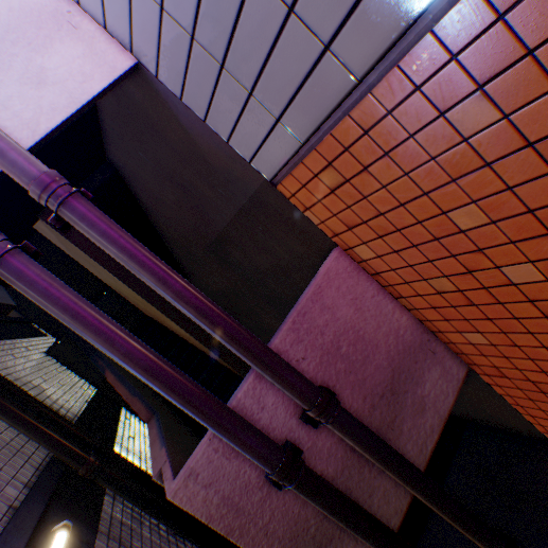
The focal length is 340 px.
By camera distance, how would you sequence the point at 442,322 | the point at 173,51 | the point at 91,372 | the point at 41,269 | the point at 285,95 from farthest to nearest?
the point at 91,372, the point at 442,322, the point at 173,51, the point at 285,95, the point at 41,269

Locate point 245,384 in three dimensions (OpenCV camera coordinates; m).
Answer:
(-0.25, 0.96, 2.93)

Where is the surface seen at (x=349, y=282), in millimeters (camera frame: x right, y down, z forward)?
(759, 88, 3484)

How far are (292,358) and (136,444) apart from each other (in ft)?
17.1

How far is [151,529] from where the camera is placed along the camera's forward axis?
160 inches

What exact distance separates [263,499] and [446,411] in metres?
2.16

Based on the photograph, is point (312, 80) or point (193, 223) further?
point (193, 223)

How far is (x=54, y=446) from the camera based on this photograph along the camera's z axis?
3.63 meters

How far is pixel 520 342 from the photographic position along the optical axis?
3.04m

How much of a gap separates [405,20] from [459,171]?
2.90ft

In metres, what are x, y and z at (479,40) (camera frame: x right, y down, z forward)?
(0.90, -1.02, 1.53)

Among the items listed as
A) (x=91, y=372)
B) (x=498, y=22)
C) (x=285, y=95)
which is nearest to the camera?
(x=498, y=22)

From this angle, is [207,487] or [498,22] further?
[207,487]

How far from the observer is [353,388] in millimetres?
3320

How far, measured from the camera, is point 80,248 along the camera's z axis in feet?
16.4

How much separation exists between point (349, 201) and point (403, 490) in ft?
9.29

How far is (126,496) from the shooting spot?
3822 millimetres

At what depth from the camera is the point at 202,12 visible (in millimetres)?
2214

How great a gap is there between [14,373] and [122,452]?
2237 millimetres

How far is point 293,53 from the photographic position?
2.08 m

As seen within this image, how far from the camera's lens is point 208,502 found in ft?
8.79

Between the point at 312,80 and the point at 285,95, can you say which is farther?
the point at 285,95

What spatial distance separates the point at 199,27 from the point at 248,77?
45 centimetres
